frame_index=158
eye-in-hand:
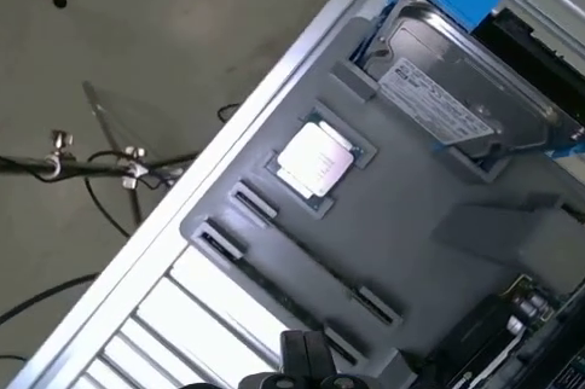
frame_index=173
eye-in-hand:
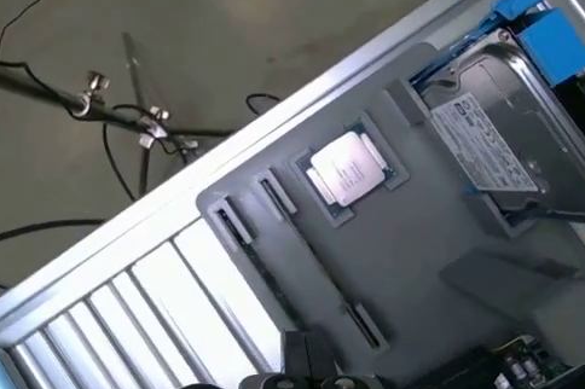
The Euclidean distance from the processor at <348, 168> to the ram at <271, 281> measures 95 mm.
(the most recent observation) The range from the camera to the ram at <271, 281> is 332 mm.
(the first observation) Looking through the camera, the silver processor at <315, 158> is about 330 mm away.
